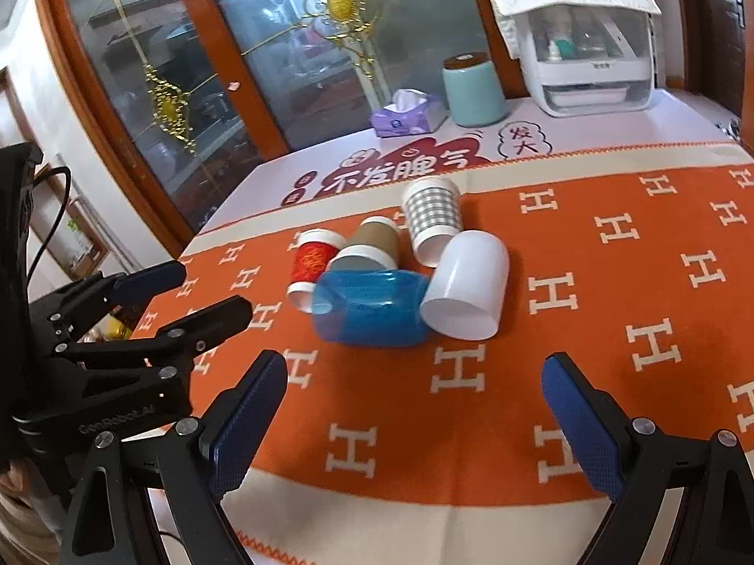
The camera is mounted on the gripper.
If the white cup at (461, 304) were picked up and set down at the red paper cup at (319, 245), which way would it have moved across the image: left or right?
left

Is the white cup at (461, 304) under 3 cm across? (Y/N)
N

Fingers open to 20 cm. Is the blue plastic cup at (364, 309) too wide for them? (Y/N)
N

